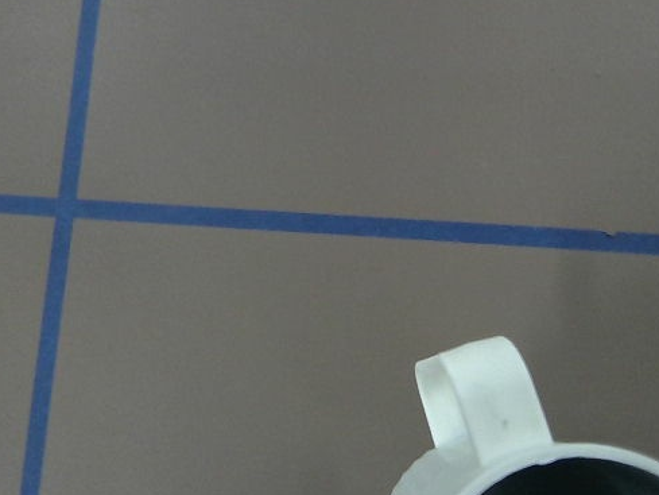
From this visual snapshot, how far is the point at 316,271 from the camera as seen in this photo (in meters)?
0.303

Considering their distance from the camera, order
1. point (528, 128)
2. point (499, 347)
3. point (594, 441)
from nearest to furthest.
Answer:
point (499, 347), point (594, 441), point (528, 128)

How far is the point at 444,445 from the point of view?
0.578 ft

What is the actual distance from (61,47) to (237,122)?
104 mm

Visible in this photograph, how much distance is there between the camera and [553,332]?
284 mm

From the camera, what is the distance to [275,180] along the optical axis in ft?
1.021

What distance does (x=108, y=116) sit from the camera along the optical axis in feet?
1.075

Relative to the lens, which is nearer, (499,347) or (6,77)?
(499,347)

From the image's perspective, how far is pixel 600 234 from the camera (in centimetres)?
28.6

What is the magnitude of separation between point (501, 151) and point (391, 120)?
55 millimetres

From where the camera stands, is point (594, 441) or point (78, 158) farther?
point (78, 158)

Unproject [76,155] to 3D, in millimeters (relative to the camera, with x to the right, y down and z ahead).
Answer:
(-129, -47, 328)

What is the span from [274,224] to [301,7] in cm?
11.0

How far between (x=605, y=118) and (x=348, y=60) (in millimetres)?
126

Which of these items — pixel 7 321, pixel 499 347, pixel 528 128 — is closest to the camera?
pixel 499 347

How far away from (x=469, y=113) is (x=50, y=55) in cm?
21.9

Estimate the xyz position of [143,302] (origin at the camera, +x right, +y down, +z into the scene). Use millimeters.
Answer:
(-92, 27, 314)

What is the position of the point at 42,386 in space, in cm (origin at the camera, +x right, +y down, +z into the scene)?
(-14.3, 6.9, 31.6)

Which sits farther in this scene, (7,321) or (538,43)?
(7,321)

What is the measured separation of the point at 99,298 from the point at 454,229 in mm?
179

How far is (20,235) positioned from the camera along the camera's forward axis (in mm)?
327

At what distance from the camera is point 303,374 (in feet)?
0.979

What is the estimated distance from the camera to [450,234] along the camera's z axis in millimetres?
296
